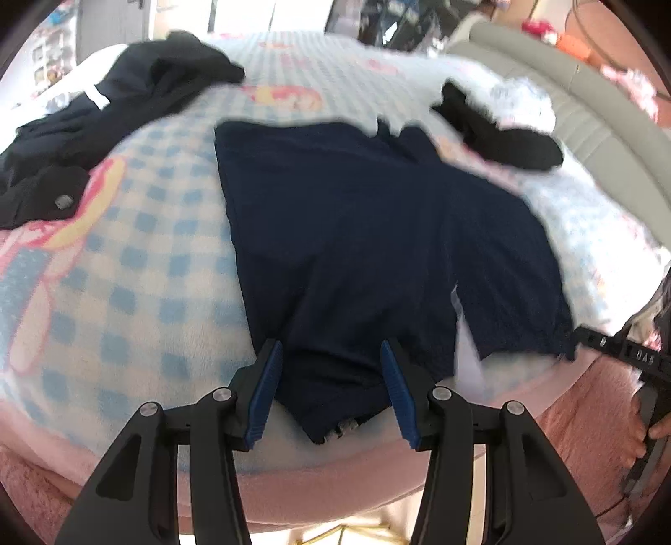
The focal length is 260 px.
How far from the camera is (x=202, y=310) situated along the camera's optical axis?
11.1cm

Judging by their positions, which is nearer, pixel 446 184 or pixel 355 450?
pixel 355 450

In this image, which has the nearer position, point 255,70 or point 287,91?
point 287,91

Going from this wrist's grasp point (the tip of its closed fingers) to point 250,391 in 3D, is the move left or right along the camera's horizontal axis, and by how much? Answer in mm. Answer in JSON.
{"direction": "left", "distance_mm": 26}

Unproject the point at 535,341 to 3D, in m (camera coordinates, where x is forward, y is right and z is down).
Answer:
(0.160, 0.172, 0.053)

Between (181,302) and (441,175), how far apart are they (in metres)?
0.257

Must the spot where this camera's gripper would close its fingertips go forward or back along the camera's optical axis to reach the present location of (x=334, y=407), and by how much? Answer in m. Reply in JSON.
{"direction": "back", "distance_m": 0.027}

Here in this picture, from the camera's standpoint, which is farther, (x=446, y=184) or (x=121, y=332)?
(x=446, y=184)

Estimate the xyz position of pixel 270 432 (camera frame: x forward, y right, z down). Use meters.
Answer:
(0.093, -0.025, 0.065)

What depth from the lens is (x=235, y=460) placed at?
0.082 meters

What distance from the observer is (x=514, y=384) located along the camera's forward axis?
5.59 inches

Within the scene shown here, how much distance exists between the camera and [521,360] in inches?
6.00

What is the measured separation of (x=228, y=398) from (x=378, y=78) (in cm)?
73.0

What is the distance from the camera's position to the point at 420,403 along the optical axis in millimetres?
71

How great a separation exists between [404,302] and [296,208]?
0.087m

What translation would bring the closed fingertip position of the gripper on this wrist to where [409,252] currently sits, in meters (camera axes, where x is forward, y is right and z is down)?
(0.031, 0.052, -0.052)

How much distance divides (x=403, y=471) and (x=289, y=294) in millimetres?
111

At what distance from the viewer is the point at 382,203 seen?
7.20 inches

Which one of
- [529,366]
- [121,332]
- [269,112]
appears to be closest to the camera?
[121,332]

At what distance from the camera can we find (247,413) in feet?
0.220

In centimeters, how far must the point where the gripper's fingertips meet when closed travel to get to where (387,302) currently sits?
3.8

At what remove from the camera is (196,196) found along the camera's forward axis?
0.148 meters

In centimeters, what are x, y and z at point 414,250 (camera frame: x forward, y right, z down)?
(16.4, 5.7, -1.9)

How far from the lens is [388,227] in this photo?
0.557 feet

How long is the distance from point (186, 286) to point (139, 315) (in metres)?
0.029

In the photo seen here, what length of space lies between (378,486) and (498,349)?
12.1cm

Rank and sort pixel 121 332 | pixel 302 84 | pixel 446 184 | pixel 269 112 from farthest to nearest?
1. pixel 302 84
2. pixel 269 112
3. pixel 446 184
4. pixel 121 332
